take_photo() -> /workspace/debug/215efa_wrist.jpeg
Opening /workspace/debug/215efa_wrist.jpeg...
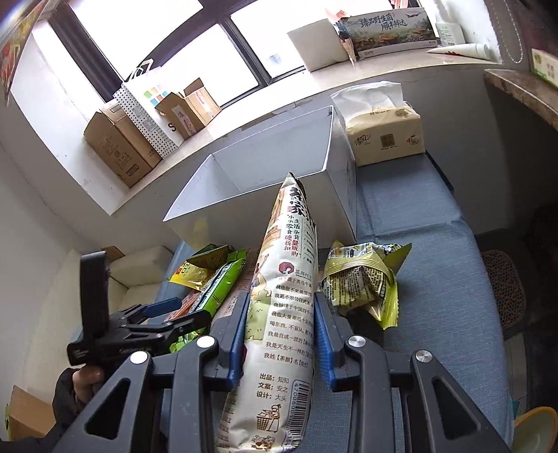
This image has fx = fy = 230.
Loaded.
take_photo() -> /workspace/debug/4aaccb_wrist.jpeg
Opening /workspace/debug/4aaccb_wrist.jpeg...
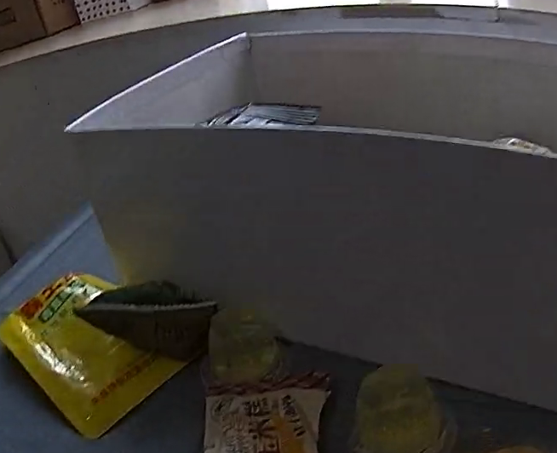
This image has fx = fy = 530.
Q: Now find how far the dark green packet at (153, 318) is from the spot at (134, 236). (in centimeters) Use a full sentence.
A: Between the spot at (134, 236) and the dark green packet at (153, 318), the distance is 6 centimeters.
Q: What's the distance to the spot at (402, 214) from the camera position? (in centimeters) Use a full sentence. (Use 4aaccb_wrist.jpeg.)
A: Looking through the camera, the spot at (402, 214) is about 20 centimeters away.
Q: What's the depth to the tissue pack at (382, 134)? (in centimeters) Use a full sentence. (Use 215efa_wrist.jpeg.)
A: The scene depth at the tissue pack at (382, 134) is 32 centimeters.
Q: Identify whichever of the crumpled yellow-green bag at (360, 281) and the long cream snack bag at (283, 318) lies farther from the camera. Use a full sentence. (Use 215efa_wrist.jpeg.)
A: In terms of distance to the camera, between the crumpled yellow-green bag at (360, 281) and the long cream snack bag at (283, 318) the larger belongs to the crumpled yellow-green bag.
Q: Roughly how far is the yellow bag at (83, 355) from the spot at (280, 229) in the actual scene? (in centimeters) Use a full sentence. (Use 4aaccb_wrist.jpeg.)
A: Between the yellow bag at (83, 355) and the spot at (280, 229), the distance is 13 centimeters.
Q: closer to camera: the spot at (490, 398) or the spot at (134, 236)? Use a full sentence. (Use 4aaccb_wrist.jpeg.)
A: Checking the spot at (490, 398) against the spot at (134, 236), the one with less depth is the spot at (490, 398).
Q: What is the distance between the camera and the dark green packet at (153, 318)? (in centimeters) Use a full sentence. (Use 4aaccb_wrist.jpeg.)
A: Seen from the camera, the dark green packet at (153, 318) lies at a depth of 24 centimeters.
